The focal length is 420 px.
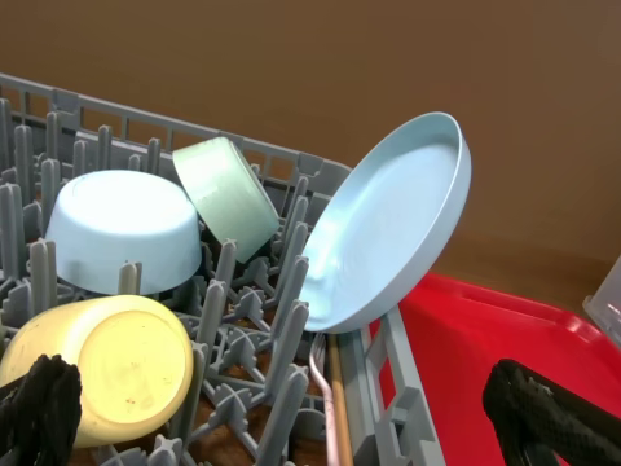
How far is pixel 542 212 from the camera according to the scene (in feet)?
2.294

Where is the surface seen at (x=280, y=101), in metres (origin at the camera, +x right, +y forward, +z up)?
(-0.042, 0.574, 0.180)

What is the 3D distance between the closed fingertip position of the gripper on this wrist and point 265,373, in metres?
0.231

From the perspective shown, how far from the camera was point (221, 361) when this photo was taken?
0.295 m

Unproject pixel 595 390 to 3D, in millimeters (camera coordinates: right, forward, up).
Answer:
(276, 420, -153)

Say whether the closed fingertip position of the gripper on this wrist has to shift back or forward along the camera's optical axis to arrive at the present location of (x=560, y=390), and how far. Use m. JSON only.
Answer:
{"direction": "back", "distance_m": 0.017}

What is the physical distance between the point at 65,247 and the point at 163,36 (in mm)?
362

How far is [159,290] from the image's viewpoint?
0.292 metres

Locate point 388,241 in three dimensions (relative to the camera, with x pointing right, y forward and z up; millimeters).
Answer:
(58, 316, -6)

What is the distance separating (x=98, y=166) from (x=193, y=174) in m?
0.152

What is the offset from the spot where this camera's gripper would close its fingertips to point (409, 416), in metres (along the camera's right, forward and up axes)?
(0.056, 0.119, -0.058)

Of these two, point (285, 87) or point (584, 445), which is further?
point (285, 87)

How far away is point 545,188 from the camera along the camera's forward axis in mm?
676

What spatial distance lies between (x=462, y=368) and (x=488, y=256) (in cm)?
28.2

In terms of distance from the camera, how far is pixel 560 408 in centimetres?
7.3

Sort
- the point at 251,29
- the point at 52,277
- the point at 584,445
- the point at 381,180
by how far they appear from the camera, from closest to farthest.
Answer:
the point at 584,445, the point at 52,277, the point at 381,180, the point at 251,29

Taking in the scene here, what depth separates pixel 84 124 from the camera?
47.4cm

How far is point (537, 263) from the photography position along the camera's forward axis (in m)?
0.662

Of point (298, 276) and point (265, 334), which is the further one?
point (265, 334)

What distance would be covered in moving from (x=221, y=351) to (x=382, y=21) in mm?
451

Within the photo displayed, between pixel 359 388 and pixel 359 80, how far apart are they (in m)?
0.433

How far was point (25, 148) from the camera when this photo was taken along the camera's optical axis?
37.5 centimetres

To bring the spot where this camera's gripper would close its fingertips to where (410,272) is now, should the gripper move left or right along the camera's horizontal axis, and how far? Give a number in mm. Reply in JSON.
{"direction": "right", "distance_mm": 62}

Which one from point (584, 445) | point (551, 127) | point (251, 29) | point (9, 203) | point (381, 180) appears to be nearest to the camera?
point (584, 445)

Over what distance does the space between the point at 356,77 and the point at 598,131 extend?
373mm

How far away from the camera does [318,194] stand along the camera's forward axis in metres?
0.500

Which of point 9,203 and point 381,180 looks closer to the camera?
point 9,203
